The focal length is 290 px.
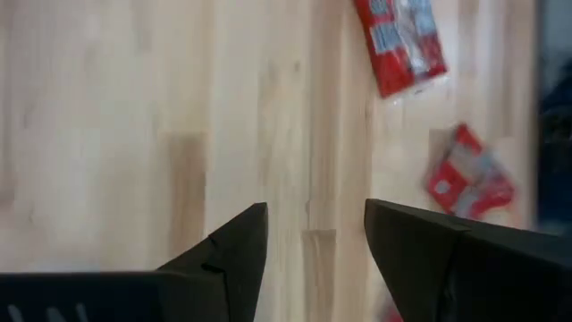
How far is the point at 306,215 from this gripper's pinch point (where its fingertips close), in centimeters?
19.7

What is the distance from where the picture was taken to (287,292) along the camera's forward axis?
0.286m

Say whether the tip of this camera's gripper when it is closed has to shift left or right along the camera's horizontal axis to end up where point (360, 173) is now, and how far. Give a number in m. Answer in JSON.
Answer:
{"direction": "right", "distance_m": 0.073}

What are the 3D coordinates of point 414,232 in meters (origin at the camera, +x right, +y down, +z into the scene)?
(0.033, 0.018, 0.076)

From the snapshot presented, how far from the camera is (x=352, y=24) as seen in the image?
13.91 inches

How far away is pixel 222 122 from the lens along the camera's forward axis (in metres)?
0.288

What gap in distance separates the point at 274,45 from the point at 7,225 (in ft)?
0.938

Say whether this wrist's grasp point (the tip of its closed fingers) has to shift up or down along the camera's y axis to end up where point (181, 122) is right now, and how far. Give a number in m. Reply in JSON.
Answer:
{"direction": "up", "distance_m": 0.059}

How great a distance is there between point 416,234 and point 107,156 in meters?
0.259

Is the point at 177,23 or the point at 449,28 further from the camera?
the point at 449,28

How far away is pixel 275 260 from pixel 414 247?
0.760 feet

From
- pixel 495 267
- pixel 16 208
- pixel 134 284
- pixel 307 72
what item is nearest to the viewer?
pixel 134 284

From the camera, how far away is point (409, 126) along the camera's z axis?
0.365 meters

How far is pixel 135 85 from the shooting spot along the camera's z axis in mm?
265

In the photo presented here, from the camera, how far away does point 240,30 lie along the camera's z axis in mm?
308

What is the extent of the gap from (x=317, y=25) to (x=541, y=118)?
0.377m

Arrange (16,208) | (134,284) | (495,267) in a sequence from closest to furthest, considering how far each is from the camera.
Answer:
(134,284)
(495,267)
(16,208)

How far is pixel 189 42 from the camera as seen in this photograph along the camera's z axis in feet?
0.944

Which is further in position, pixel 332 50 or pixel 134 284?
pixel 332 50

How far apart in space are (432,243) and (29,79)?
1.028 ft

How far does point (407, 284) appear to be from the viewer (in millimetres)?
76

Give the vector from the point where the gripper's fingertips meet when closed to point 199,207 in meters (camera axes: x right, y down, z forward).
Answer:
(-0.093, 0.022, 0.160)

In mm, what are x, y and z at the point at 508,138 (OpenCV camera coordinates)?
(321, -37, 417)

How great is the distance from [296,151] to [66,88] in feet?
0.706

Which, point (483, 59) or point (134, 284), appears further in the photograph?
point (483, 59)

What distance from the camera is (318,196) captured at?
311 mm

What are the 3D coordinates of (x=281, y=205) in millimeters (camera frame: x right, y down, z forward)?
(-8, 42, 296)
